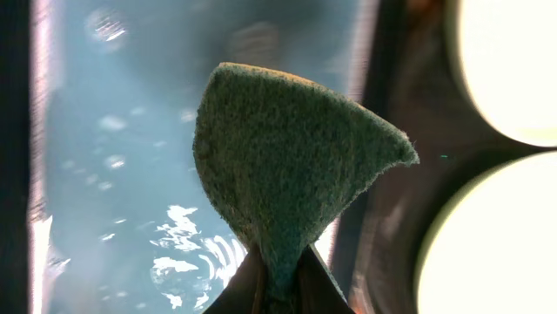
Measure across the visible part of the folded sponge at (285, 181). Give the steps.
Physical span ≈ 5.3 cm
Endpoints: (198, 109), (332, 220)
Span in the image = sqrt((332 - 198)^2 + (220 - 109)^2) = 174 px
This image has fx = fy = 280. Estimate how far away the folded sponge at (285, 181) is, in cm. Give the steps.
Distance from the camera = focal length * physical span / span in the image = 280 * 5.3 / 174 = 8.5 cm
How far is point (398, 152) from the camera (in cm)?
8.1
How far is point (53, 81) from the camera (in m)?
0.147
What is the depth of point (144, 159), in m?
0.162
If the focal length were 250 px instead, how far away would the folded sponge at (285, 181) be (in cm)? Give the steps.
Distance from the camera = focal length * physical span / span in the image = 250 * 5.3 / 174 = 7.6 cm
